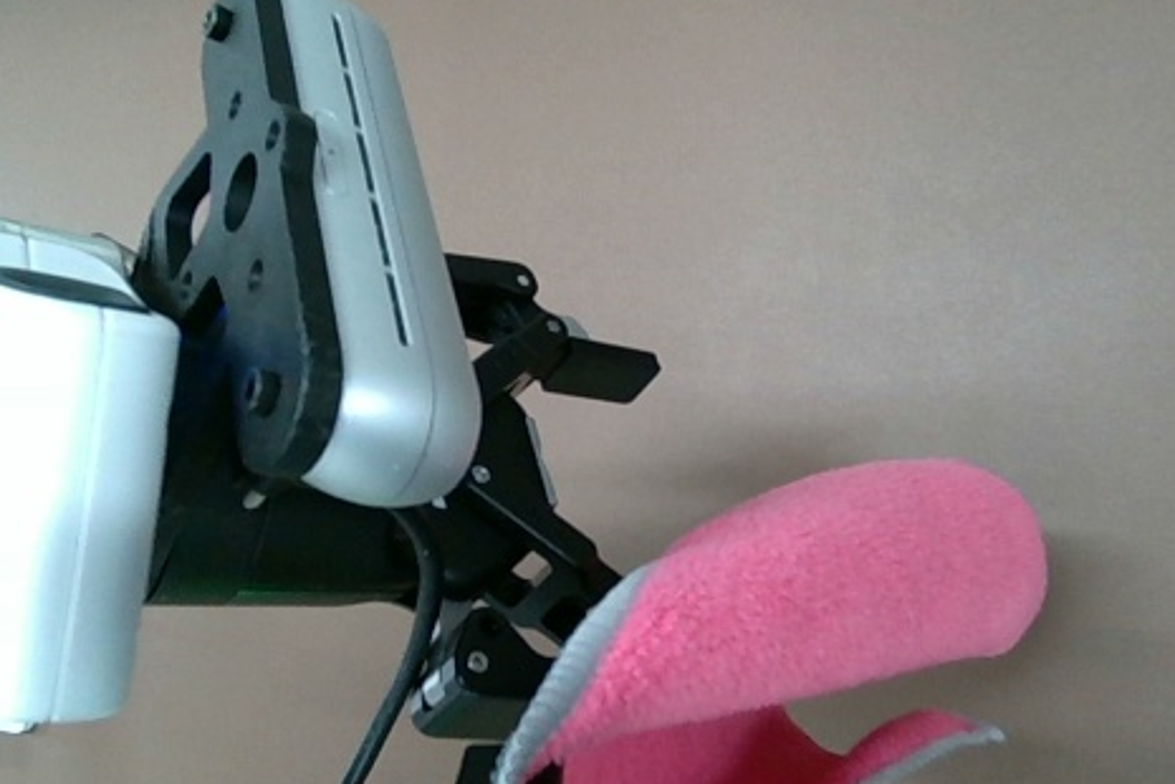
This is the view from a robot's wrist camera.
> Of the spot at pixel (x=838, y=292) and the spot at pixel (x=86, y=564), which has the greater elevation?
the spot at pixel (x=86, y=564)
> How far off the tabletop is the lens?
~47.7cm
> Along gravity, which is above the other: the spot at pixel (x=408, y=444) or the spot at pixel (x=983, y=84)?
the spot at pixel (x=408, y=444)
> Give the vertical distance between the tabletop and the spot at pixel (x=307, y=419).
~34.1cm
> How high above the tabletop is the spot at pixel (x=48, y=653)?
~36.5cm
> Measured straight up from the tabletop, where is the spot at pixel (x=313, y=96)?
~32.0cm
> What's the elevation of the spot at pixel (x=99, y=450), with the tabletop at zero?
~36.0cm
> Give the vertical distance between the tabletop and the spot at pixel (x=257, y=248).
~33.1cm
